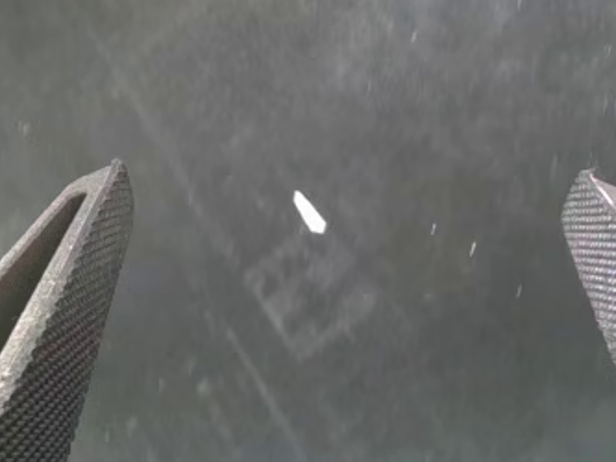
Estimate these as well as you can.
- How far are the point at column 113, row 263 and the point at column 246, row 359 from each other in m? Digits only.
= 0.173
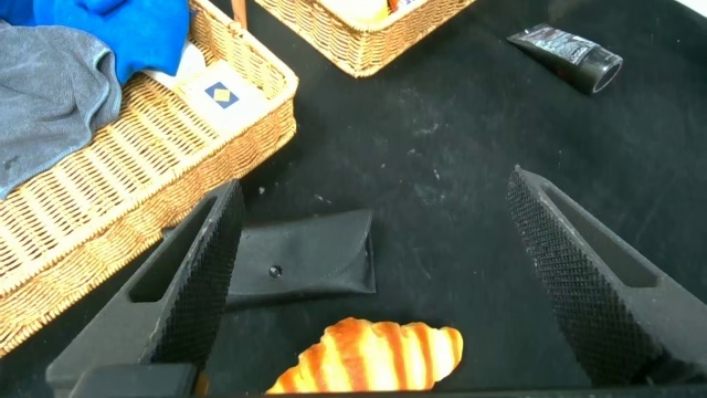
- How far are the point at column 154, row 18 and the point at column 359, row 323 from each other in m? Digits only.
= 0.323
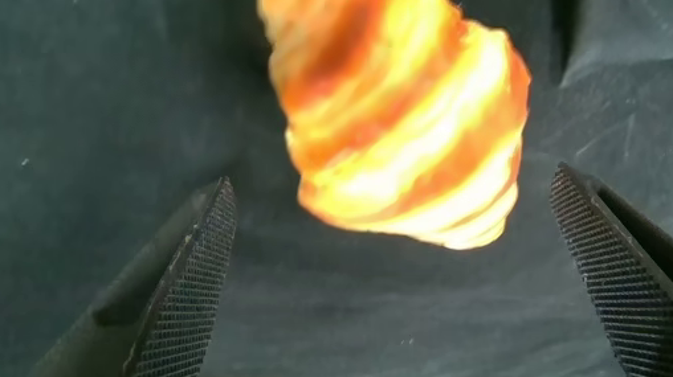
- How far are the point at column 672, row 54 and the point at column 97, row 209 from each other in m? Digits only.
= 0.209
